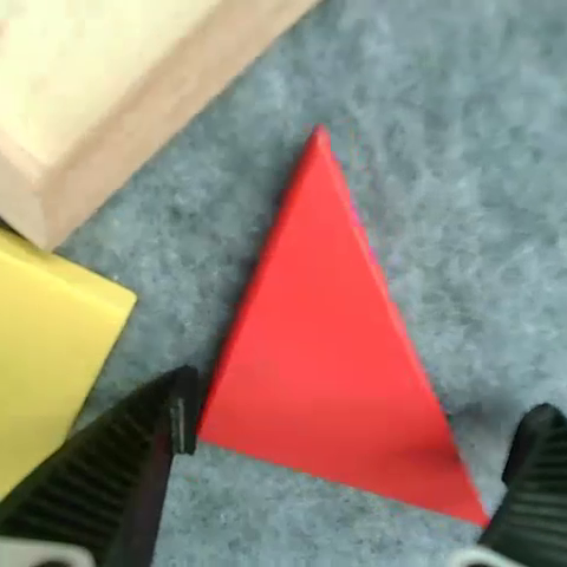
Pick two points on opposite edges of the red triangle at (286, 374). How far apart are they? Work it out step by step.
Physical size ≈ 4.3 cm
Opposite edges: (205, 408), (403, 325)
Size in pixels = √((403 - 205)² + (408 - 325)²) = 215 px
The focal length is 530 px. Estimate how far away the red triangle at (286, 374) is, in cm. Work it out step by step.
Distance = focal length · physical size / size in pixels = 530 · 4.3 / 215 = 10.6 cm
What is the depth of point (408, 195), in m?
0.098
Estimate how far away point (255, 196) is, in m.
0.099
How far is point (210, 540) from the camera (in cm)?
13.7
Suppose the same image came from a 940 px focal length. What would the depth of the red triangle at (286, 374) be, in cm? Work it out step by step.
Distance = focal length · physical size / size in pixels = 940 · 4.3 / 215 = 18.8 cm
